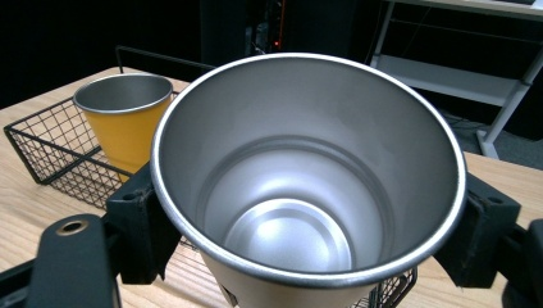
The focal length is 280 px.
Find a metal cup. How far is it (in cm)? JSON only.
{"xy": [307, 167], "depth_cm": 12.0}
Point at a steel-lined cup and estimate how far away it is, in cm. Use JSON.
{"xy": [123, 100], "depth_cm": 29.7}
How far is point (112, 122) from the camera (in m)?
0.234
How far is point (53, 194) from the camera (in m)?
0.302
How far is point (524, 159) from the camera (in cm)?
149.4
